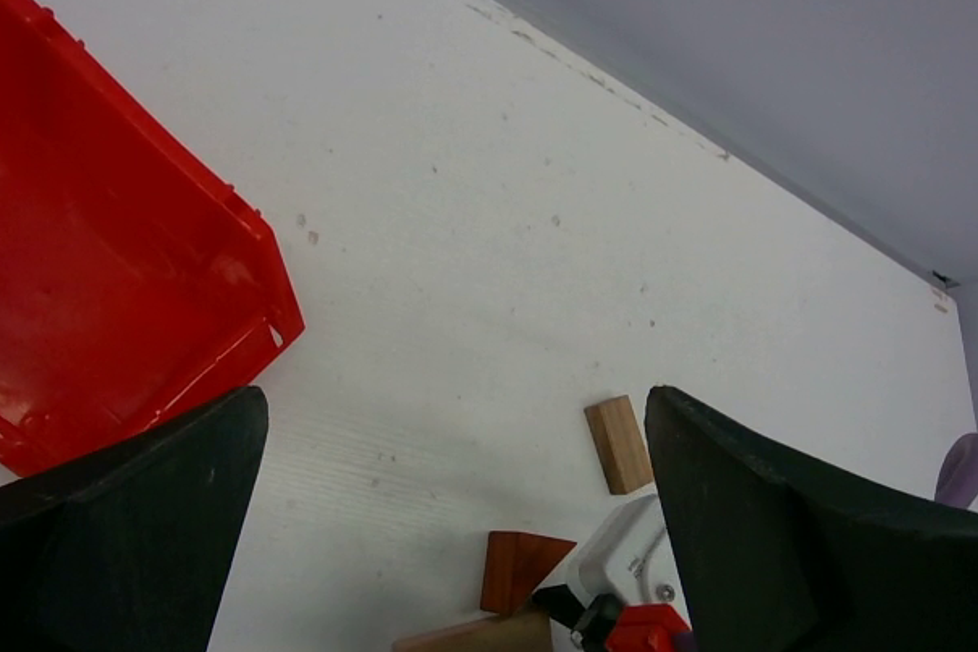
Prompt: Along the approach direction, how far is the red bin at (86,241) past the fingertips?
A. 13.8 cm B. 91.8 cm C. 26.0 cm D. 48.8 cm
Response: A. 13.8 cm

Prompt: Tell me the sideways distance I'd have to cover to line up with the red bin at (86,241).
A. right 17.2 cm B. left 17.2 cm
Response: B. left 17.2 cm

